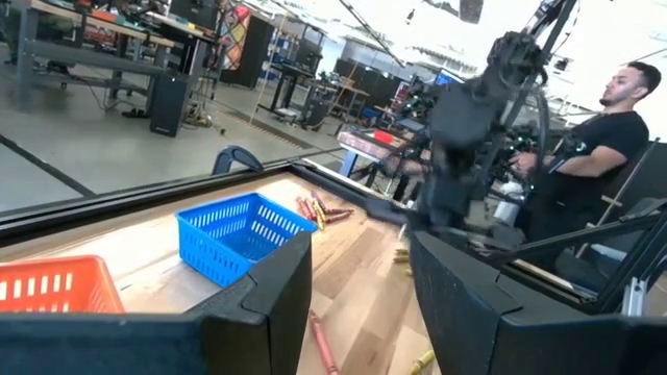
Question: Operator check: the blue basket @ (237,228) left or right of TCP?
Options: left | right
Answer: left

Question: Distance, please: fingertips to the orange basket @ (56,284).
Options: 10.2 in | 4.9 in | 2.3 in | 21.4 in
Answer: 10.2 in

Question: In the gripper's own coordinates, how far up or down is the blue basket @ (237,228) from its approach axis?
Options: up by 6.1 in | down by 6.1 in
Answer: down by 6.1 in

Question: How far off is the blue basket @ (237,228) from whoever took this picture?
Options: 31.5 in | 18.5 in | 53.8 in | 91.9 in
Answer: 18.5 in

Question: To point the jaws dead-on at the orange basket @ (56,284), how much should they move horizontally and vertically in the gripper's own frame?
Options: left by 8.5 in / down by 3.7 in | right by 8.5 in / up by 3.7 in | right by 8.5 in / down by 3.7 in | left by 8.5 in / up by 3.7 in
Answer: left by 8.5 in / down by 3.7 in

